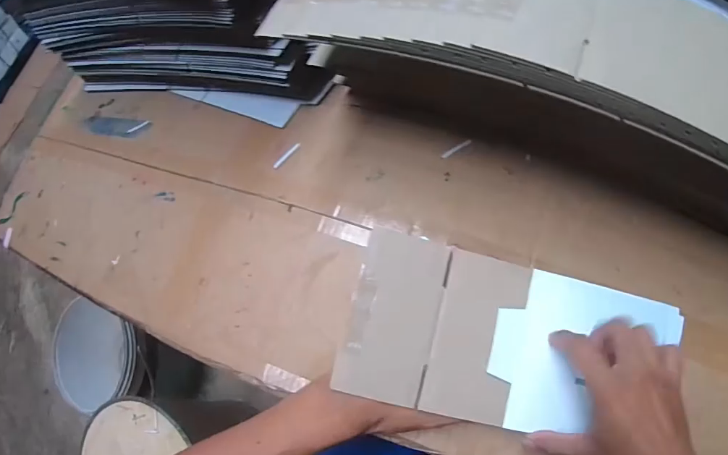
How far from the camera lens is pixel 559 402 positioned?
0.33 m

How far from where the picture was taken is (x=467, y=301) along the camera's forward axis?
36.3 centimetres

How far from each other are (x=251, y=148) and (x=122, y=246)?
0.668 feet

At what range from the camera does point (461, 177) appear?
0.45 metres

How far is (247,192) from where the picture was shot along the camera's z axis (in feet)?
1.60

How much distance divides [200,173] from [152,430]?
0.56 m

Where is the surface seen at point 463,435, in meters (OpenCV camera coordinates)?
(0.082, 0.178, 0.346)

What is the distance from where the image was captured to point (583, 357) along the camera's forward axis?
0.29m

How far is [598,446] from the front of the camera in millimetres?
253

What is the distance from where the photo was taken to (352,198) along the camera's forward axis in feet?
1.51

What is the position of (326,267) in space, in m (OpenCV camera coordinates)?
(-0.036, 0.039, 0.434)

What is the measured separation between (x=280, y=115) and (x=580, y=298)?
393mm

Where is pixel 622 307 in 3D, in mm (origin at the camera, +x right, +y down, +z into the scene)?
(232, 68, 349)

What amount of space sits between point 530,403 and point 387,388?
122 millimetres

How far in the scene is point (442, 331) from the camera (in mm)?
357

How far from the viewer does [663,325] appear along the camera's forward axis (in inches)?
13.43
